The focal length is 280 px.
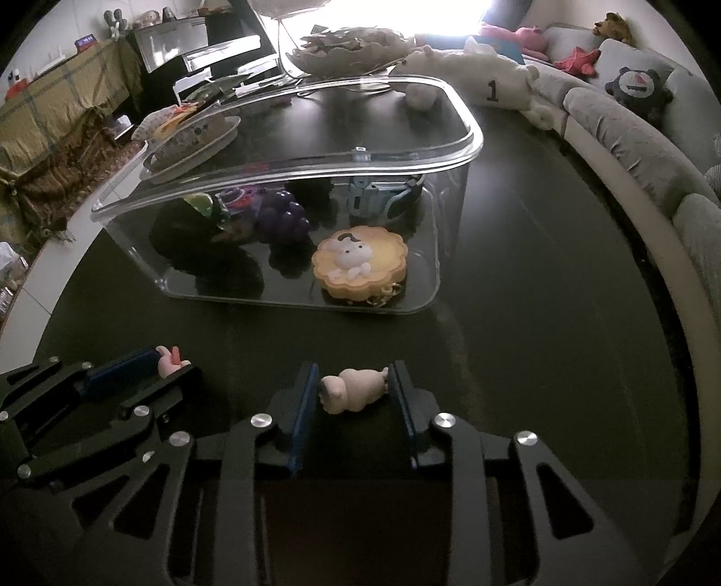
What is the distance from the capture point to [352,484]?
106 millimetres

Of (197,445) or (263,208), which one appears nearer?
(197,445)

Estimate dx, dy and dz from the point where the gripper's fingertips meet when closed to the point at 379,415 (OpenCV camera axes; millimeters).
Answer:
(12, 22, -5)

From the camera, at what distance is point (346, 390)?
11.8 centimetres

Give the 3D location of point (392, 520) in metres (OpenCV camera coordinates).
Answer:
(0.018, 0.102, 0.093)

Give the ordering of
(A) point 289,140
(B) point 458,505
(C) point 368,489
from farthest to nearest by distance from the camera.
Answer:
(A) point 289,140 → (C) point 368,489 → (B) point 458,505

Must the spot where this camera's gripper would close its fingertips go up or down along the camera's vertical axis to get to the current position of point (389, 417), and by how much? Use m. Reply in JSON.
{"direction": "down", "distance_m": 0.023}

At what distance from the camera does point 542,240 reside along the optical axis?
17.1 centimetres

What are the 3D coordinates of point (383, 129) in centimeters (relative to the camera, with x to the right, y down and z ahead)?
(2.5, -13.1, 19.1)

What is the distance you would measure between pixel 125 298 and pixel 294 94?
23.9 cm

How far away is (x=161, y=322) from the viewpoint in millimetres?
177

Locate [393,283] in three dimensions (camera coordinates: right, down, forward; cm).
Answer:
(2.2, -0.5, 14.7)

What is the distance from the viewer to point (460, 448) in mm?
65

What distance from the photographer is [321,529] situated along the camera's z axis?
0.305 feet

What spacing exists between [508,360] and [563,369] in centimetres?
3.7

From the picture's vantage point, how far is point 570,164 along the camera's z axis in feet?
0.768

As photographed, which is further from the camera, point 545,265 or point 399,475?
point 545,265

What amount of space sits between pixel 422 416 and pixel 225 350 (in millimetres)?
124

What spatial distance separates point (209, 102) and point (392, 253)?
43.9cm

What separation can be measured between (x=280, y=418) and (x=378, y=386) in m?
0.053

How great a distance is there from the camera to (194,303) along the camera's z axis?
182 mm

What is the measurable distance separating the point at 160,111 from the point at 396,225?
511mm

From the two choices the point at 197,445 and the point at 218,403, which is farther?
the point at 218,403

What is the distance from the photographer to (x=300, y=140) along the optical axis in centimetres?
21.1

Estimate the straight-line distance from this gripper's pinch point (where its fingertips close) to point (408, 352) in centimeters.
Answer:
3.1

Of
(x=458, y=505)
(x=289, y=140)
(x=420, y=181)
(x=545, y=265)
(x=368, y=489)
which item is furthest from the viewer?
(x=289, y=140)

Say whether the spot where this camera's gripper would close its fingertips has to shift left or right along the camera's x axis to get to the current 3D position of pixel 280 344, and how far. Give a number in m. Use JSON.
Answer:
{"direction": "left", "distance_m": 0.043}
